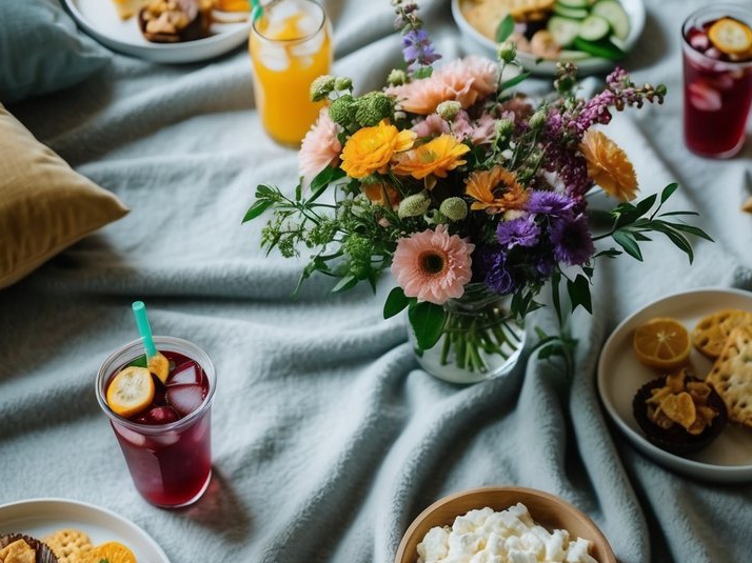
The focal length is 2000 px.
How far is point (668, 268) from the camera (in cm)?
179.8
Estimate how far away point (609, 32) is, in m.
1.968
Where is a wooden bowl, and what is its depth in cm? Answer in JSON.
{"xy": [542, 516], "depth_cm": 159.5}
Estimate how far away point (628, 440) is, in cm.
168.2
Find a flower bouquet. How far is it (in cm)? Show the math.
Position in the image: (468, 200)
Edge pixels: (260, 184), (703, 235)
Size in pixels = sqrt((703 - 260)^2 + (235 - 184)^2) = 446 px
Actual size ≈ 33.7 cm
Depth = focal length * actual size / size in pixels = 2000 * 33.7 / 446 = 151.1 cm
